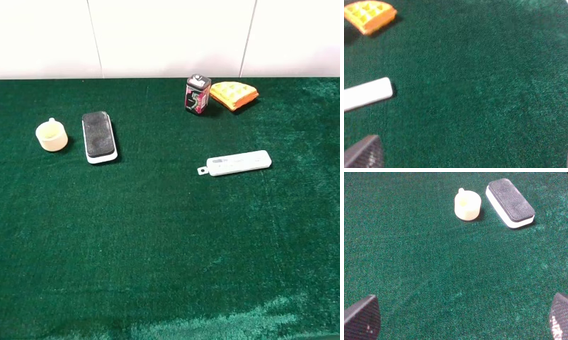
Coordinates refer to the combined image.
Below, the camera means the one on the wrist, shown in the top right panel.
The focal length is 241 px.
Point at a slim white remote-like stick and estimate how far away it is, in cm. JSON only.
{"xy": [363, 95], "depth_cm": 44.2}
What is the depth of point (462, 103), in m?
0.438
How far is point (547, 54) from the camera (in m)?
0.490
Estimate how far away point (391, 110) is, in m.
0.436
